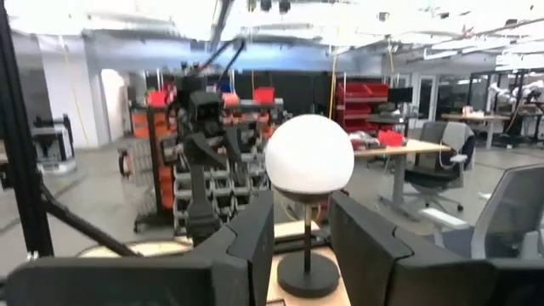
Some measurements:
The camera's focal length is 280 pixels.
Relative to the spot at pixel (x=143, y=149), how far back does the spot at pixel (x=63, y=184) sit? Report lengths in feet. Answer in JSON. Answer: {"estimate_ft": 4.7}
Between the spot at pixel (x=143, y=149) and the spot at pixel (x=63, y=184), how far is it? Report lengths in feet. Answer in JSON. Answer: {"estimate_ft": 8.0}
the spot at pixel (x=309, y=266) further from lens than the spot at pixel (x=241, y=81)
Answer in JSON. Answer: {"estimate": false}
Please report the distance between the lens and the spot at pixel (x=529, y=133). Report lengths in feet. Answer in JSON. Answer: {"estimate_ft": 15.6}
